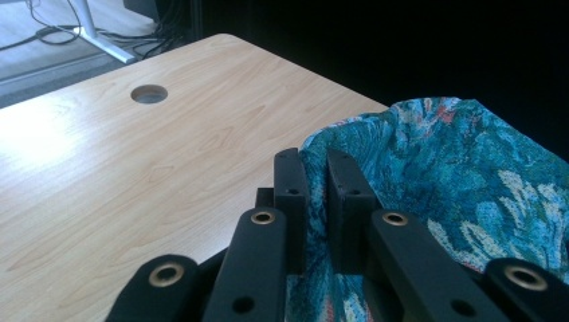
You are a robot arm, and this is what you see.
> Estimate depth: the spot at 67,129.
34.3 cm
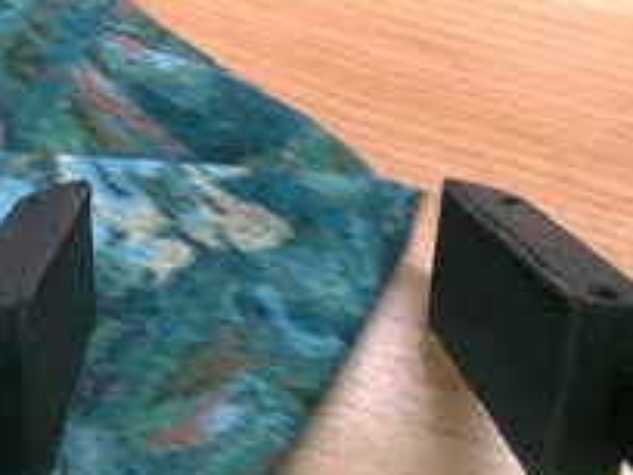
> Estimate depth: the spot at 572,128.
13.5 cm
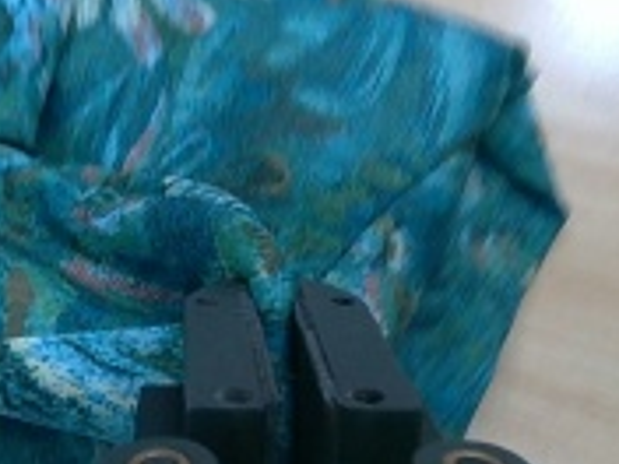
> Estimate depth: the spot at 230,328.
9.2 cm
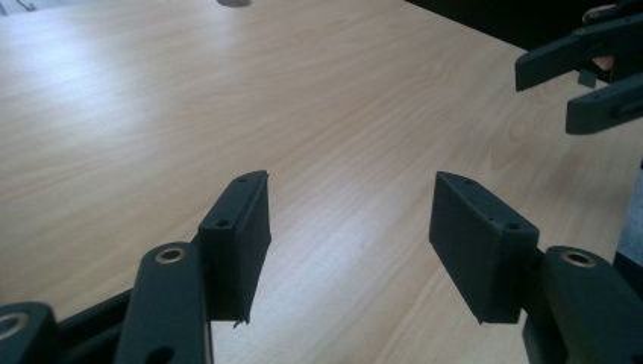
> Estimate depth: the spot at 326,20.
46.2 cm
